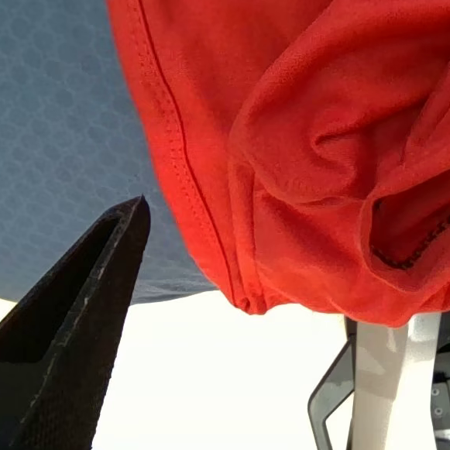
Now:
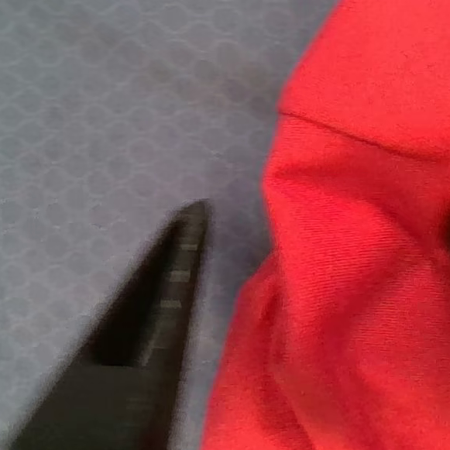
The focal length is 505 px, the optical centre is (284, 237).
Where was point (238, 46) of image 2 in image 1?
out of view
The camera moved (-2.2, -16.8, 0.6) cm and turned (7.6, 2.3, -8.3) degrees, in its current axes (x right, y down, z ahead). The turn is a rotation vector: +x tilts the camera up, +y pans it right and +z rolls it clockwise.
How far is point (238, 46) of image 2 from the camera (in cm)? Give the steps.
In image 1: out of view, so can't triangulate
Depth ~ 13.4 cm
